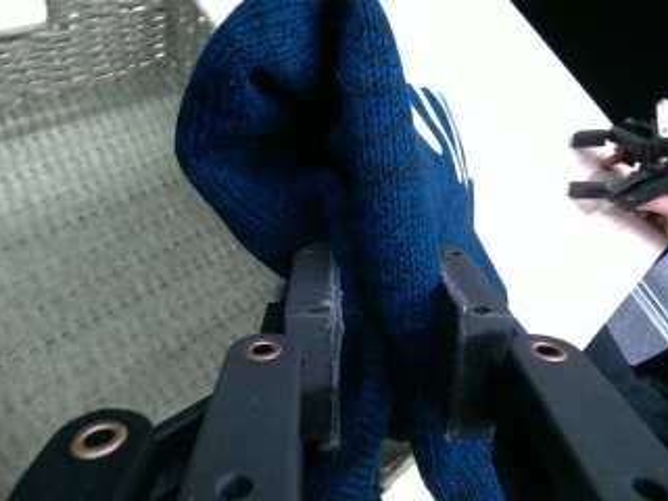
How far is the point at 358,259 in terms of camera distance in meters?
0.095

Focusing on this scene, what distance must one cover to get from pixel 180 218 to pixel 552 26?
0.732m

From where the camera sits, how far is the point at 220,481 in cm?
4.7

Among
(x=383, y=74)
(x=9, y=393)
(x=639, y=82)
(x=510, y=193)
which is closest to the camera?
(x=383, y=74)

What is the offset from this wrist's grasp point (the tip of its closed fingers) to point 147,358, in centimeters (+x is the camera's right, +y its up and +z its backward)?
(-14.6, -7.0, -21.5)

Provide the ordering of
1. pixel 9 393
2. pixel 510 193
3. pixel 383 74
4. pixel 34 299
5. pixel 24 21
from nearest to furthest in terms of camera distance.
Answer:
pixel 383 74, pixel 9 393, pixel 34 299, pixel 24 21, pixel 510 193

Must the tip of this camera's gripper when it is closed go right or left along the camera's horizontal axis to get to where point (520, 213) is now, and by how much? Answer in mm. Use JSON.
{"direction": "right", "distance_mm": 209}

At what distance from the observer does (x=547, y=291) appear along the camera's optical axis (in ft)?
1.635

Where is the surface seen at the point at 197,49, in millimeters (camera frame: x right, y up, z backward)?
(-111, 164, -368)

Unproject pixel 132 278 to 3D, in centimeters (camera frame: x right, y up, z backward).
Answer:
(-15.3, -2.1, -34.4)

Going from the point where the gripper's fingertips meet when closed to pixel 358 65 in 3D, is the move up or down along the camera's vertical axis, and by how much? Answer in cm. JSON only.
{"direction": "up", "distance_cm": 4.2}

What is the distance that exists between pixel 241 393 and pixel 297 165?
0.223 feet

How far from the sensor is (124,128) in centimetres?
38.8

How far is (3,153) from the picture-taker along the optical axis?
345 millimetres

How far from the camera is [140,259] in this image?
352 millimetres

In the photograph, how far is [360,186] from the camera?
8.8 cm

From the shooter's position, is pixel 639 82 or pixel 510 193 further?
pixel 639 82

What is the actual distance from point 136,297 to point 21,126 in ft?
0.548

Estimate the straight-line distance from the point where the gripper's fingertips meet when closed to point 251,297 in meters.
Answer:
0.271

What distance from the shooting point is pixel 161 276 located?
1.156ft

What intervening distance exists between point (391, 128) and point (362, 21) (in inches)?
0.83

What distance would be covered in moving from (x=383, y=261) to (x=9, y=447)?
1.018 feet

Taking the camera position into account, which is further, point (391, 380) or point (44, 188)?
point (44, 188)

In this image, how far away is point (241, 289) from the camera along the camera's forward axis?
1.214 feet

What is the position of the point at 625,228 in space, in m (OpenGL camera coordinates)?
(0.381, 0.029, -0.585)

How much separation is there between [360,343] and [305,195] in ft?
0.124

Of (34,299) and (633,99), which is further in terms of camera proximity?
(633,99)
